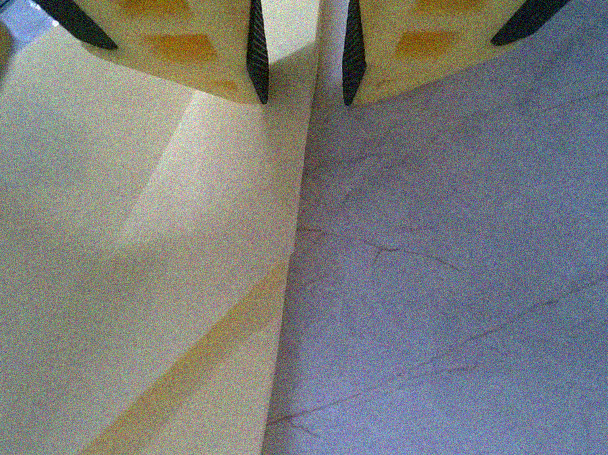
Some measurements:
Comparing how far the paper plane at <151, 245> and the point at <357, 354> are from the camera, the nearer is the point at <357, 354>.
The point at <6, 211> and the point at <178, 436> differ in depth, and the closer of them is the point at <178, 436>.
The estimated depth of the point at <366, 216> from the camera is eight centimetres.
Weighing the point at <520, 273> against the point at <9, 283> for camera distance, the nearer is the point at <520, 273>.
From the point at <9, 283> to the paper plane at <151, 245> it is eight centimetres.
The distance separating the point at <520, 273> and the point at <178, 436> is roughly eight centimetres.
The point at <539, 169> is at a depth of seven centimetres.
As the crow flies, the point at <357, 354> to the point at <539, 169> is five centimetres.
